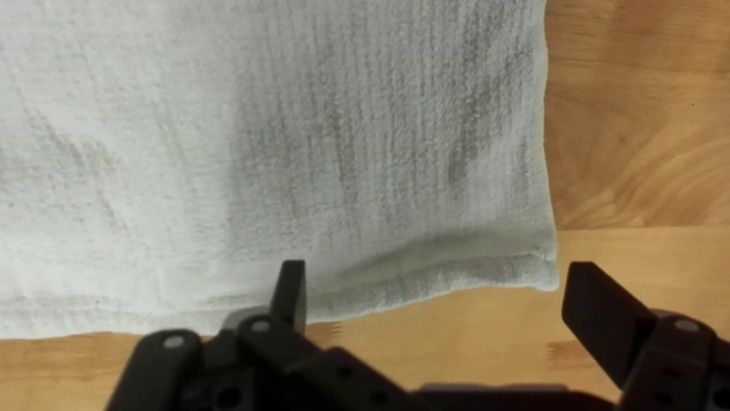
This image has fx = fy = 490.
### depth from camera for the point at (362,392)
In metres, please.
Approximately 0.086 metres.

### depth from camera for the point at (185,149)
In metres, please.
Approximately 0.187 metres.

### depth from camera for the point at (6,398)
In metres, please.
Approximately 0.227 metres.

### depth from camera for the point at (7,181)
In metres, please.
Approximately 0.179 metres.

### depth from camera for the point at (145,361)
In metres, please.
Approximately 0.099 metres.

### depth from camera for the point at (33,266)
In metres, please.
Approximately 0.193 metres.

